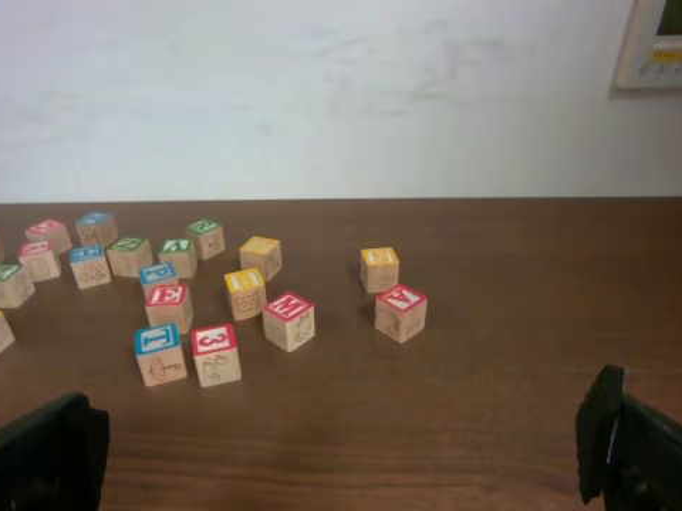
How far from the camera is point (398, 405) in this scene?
317 mm

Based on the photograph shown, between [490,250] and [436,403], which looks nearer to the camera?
[436,403]

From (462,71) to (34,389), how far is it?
535 mm

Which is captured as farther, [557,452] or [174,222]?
[174,222]

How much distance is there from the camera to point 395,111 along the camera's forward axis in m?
0.573

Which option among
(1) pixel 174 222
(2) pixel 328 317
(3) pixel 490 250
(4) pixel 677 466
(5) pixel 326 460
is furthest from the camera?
(1) pixel 174 222

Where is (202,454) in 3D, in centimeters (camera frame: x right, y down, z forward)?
(-8.6, 12.4, 28.0)

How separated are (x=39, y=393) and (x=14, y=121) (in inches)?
16.48

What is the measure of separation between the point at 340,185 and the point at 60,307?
0.362 meters

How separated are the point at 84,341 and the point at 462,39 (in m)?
0.502

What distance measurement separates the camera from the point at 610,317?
403 mm

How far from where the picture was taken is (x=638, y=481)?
8.2cm

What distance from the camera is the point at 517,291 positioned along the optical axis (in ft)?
1.434

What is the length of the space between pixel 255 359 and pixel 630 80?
535 mm

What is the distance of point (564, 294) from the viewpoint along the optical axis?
1.420 ft

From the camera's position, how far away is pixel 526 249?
0.508 meters

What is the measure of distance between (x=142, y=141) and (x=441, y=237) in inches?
15.60

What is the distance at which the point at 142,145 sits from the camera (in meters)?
0.587

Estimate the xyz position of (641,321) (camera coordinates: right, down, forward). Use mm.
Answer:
(252, 56, 398)

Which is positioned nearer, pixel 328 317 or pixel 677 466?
pixel 677 466

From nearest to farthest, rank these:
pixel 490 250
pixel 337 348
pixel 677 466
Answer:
pixel 677 466 → pixel 337 348 → pixel 490 250

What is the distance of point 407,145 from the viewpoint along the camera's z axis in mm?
595

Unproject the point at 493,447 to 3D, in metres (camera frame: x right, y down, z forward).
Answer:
(0.094, 0.119, 0.288)
